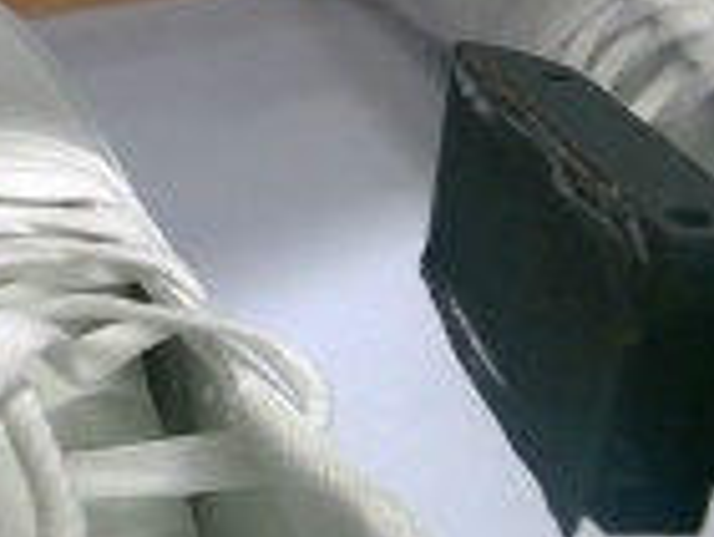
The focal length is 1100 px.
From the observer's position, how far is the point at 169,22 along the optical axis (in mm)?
373

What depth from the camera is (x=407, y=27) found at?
17.81 inches

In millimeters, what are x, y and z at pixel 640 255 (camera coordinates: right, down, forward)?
(19, -1, 83)

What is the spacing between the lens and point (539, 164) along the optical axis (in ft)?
0.314

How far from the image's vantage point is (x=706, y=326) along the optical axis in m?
0.085

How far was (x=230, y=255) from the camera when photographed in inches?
12.39

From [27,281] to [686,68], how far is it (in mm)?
249

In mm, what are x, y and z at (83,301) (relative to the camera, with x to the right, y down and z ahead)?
(-41, 5, 162)

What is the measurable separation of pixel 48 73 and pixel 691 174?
176mm

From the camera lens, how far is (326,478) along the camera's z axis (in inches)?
5.79

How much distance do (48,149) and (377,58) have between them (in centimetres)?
23.7

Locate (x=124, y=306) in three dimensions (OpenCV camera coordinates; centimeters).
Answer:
(-3.5, 0.6, 16.3)

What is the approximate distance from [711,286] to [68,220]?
124 mm

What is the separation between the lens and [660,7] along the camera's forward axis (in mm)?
362

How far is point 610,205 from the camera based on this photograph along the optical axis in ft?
0.285

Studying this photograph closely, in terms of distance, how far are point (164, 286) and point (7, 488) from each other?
5.5 cm

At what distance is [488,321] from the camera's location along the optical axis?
0.347 ft
